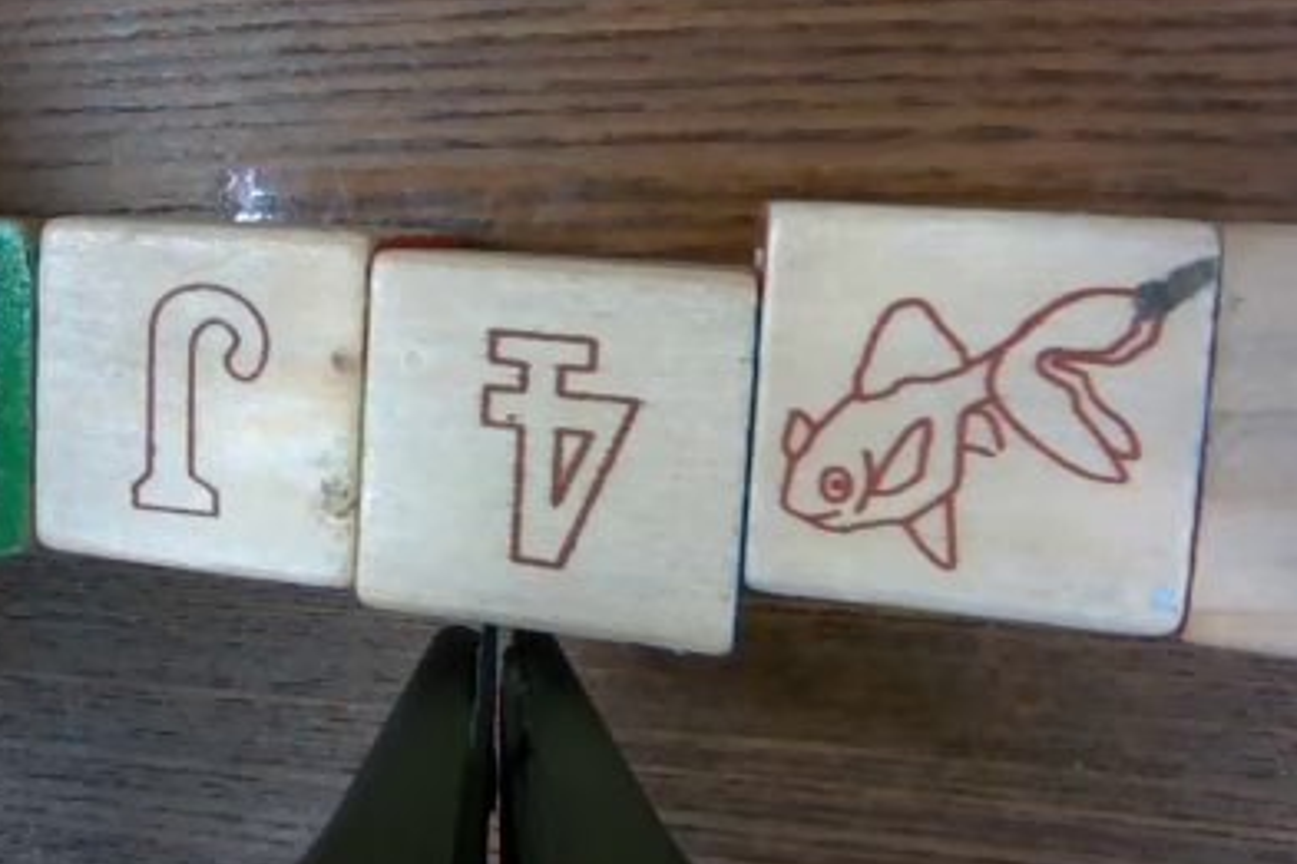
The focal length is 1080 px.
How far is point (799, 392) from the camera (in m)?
0.078
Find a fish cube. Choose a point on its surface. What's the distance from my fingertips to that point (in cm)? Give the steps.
Where the fingertips would meet: at (493, 676), depth ≈ 9.5 cm
Fish cube: at (987, 339), depth ≈ 7.5 cm
Ahead = object depth − fingertip depth = 7.5 − 9.5 = -2.0 cm
Right of the fingertips ≈ 3.5 cm
Down from the fingertips ≈ -3.1 cm
Distance = √(ahead² + right² + down²) = √((-2.0)² + 3.5² + (-3.1)²) = 5.1 cm
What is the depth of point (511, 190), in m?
0.112
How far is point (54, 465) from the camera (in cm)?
9.2
